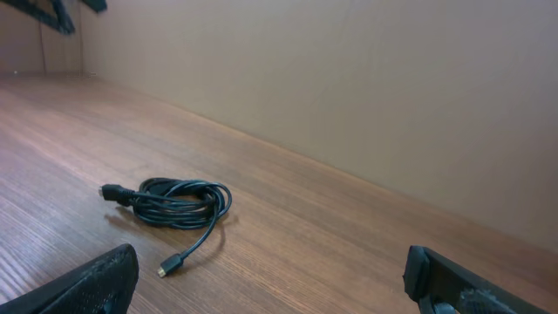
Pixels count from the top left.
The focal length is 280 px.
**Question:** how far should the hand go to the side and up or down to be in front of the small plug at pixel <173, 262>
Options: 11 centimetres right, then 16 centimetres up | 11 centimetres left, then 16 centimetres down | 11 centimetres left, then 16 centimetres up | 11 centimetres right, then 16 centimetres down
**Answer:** 11 centimetres left, then 16 centimetres down

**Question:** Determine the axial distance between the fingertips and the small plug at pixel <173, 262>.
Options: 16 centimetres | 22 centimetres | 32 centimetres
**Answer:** 16 centimetres

